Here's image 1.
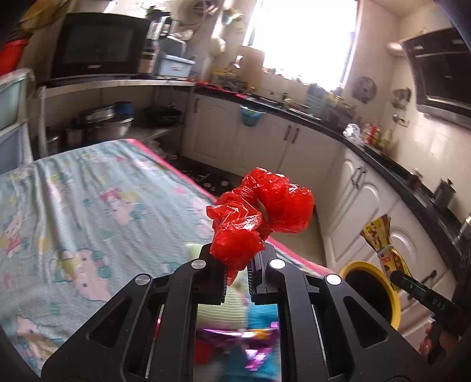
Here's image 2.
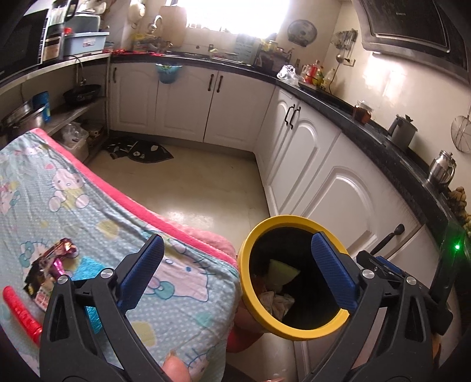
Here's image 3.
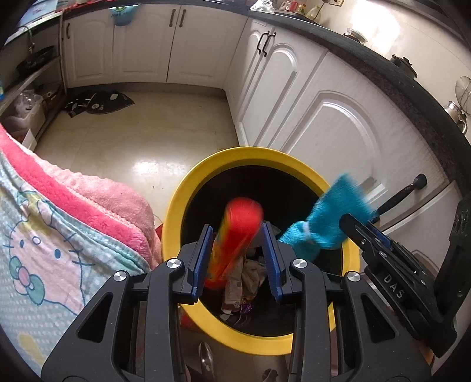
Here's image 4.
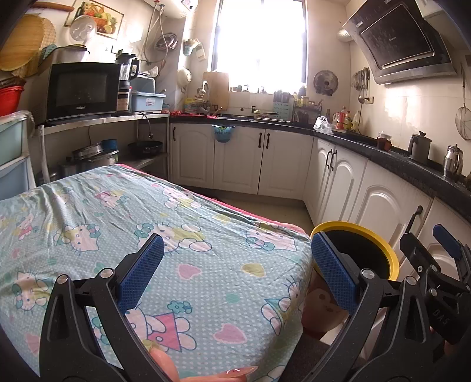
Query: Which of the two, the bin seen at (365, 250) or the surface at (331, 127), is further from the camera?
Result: the surface at (331, 127)
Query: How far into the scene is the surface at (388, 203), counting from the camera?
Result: 44.4cm
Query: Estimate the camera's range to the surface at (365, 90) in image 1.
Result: 134.1cm
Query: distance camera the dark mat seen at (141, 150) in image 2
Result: 126.5cm
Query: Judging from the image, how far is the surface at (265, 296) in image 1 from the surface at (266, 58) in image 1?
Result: 206.5cm
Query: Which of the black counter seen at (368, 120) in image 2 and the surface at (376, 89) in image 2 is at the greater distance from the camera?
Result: the surface at (376, 89) in image 2
